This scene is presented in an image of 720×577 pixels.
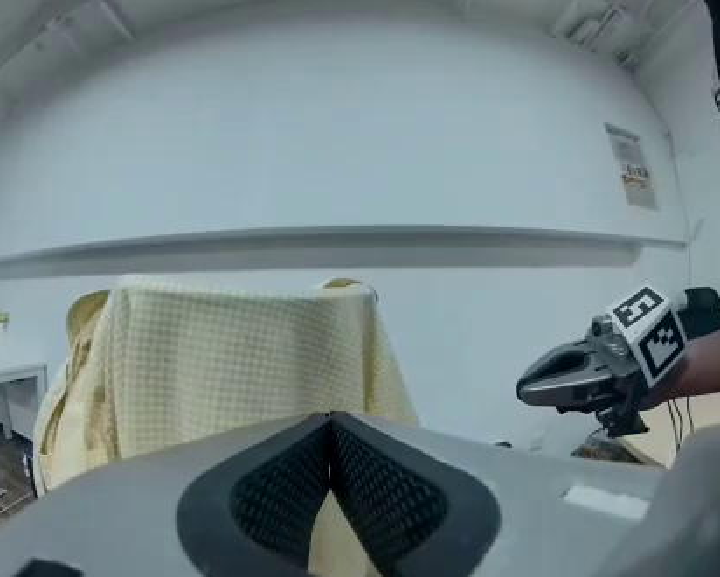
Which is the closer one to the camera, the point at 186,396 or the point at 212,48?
the point at 186,396

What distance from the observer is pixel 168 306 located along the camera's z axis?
0.501 ft

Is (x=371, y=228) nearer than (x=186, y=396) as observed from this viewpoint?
No

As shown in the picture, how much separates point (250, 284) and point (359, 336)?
1044 millimetres

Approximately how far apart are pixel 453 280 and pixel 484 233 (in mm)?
269

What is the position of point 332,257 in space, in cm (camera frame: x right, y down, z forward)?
(-12.3, -14.0, 119.6)

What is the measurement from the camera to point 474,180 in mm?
1117

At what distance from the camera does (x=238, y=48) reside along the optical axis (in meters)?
1.06

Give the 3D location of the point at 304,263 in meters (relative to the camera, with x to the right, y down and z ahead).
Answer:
(-0.252, -0.116, 1.188)

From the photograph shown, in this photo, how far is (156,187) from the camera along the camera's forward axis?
3.321 ft

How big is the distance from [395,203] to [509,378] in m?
1.03

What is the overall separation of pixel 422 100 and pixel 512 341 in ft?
4.17

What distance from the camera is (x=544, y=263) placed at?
1.26 m

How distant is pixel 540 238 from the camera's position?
1.23 metres

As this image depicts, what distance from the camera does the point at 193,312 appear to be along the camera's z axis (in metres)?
0.16

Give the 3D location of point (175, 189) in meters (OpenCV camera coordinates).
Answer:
(-0.862, -0.466, 1.020)

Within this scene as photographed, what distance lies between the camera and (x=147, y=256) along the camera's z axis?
113.9cm

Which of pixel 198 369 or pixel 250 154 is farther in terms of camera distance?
pixel 250 154

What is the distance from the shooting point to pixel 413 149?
1.10m

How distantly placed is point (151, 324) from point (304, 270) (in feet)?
3.45

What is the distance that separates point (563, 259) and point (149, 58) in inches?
109.00
